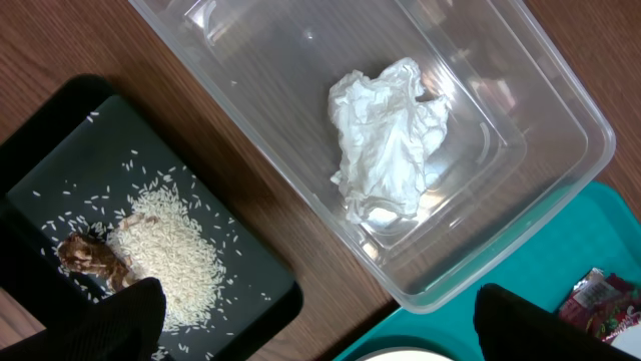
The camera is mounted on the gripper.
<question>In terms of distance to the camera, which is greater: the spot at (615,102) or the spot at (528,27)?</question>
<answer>The spot at (615,102).</answer>
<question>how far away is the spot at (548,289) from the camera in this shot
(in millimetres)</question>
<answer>334 mm.</answer>
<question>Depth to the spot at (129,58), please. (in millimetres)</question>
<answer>295 mm.</answer>
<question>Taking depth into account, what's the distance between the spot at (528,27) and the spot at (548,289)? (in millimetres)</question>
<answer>266 mm.</answer>
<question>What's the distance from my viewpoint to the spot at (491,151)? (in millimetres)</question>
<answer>316 mm.</answer>
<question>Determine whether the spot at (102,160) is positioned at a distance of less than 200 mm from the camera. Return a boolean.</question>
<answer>False</answer>
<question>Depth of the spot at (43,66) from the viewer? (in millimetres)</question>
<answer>292 mm.</answer>
